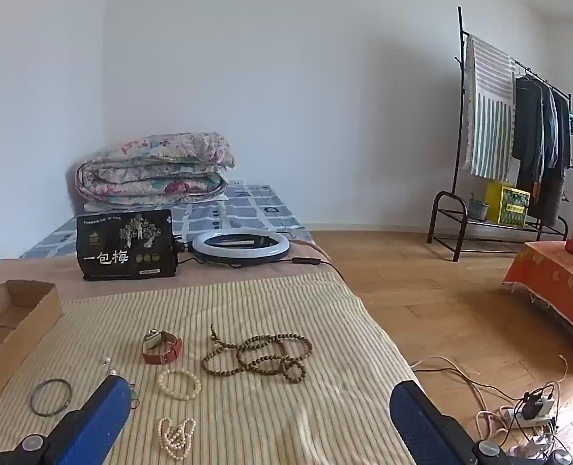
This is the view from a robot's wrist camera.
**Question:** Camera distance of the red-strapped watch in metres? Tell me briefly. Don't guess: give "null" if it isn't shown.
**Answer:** Measured from the camera, the red-strapped watch is 0.428 m away.

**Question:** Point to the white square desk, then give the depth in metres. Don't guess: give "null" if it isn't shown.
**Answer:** null

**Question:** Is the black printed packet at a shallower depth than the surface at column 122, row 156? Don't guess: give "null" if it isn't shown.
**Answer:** yes

